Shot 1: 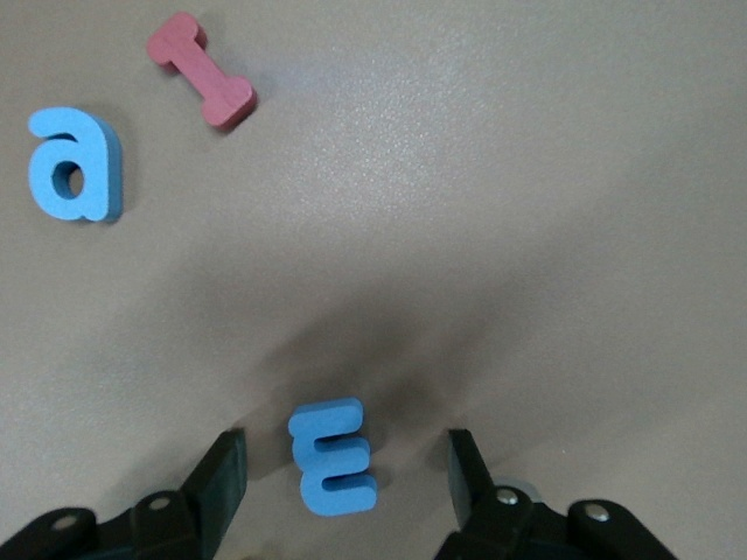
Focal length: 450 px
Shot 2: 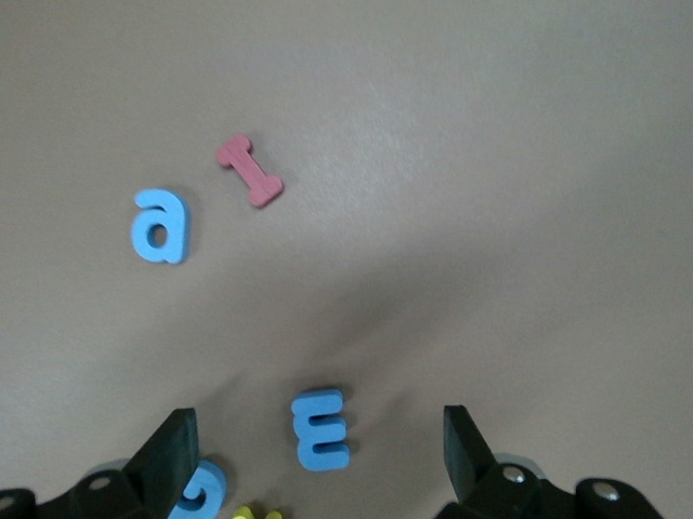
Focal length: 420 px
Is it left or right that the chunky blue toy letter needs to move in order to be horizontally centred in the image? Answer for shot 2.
Right
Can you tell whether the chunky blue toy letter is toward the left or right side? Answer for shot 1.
Left
